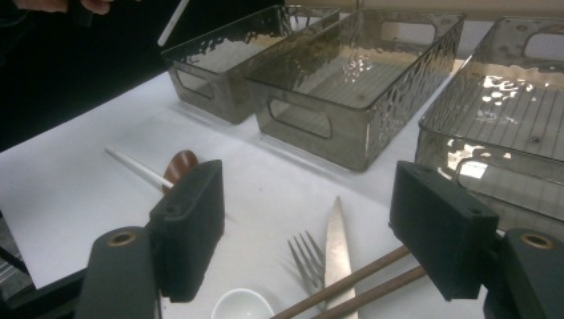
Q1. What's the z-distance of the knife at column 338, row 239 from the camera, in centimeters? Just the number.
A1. 22.6

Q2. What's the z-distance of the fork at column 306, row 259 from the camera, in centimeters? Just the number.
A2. 22.6

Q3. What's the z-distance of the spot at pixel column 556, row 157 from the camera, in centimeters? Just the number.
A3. 26.9

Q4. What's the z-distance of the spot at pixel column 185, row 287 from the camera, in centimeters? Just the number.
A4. 6.9

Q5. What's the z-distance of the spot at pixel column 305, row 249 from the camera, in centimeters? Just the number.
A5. 23.9

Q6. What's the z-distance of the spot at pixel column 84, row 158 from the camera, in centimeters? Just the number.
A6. 39.2

